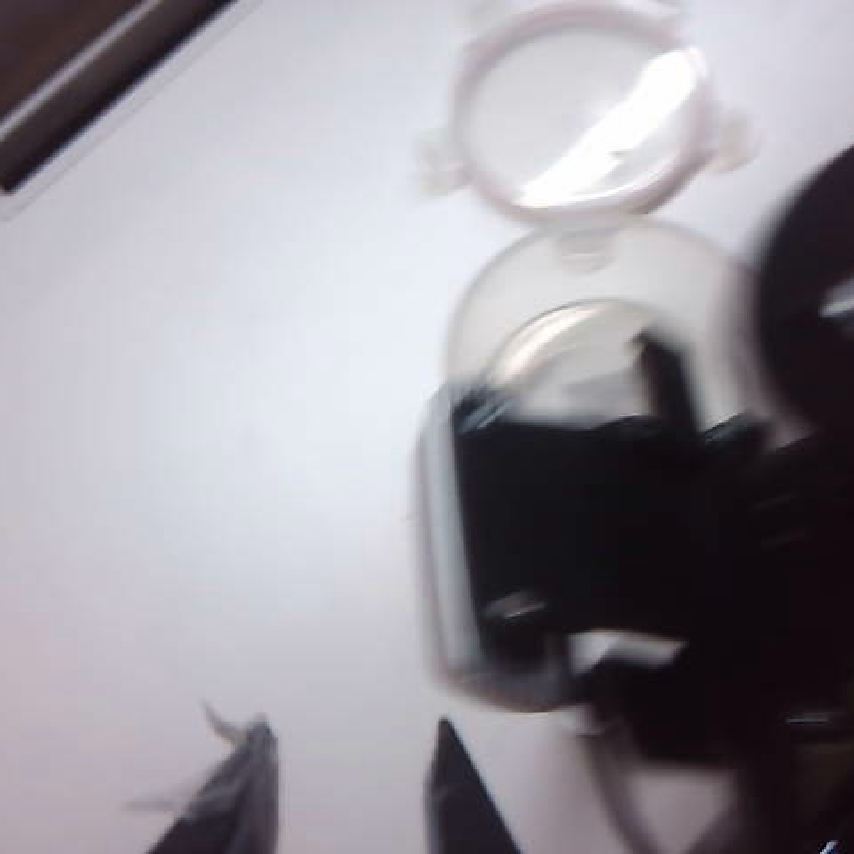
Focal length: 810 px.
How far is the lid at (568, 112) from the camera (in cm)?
49.7
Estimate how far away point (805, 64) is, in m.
0.495
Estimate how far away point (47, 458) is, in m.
0.485
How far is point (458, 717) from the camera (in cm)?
40.4
